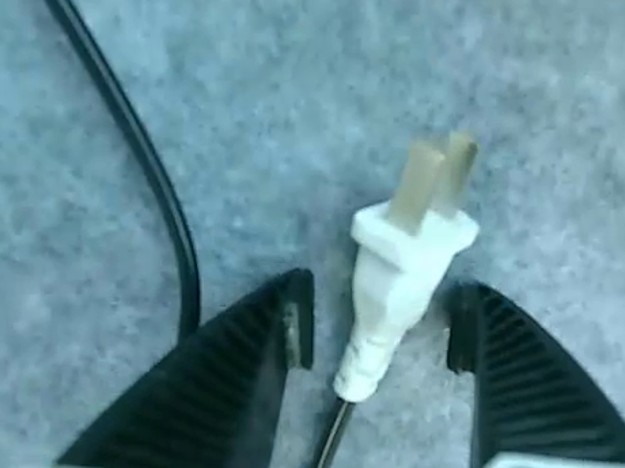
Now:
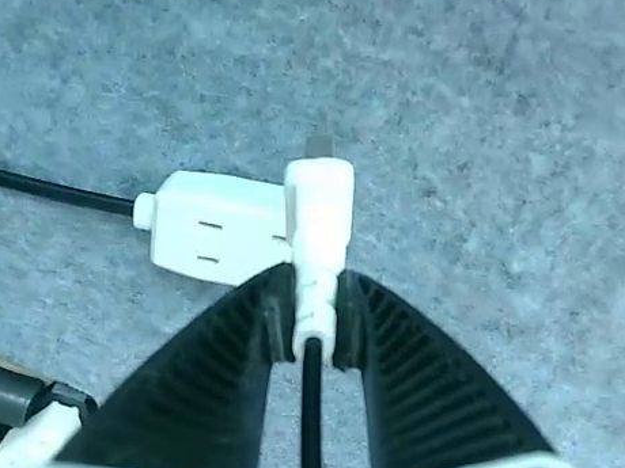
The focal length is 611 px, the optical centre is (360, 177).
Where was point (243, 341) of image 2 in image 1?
on the gripper
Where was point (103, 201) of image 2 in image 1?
out of view
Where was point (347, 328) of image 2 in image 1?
on the gripper
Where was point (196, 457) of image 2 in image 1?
on the gripper
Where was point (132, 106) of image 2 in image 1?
out of view
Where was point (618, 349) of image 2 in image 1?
out of view
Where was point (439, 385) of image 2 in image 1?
on the gripper
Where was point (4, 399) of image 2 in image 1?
out of view
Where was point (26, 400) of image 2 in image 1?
out of view
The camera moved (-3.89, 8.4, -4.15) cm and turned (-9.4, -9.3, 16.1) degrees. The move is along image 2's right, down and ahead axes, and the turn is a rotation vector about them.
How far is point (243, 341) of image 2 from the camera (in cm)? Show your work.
In image 1: it moves with the camera, so can't triangulate
Estimated depth: about 10.3 cm
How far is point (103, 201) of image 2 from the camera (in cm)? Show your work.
In image 1: out of view, so can't triangulate
Estimated depth: about 19.7 cm
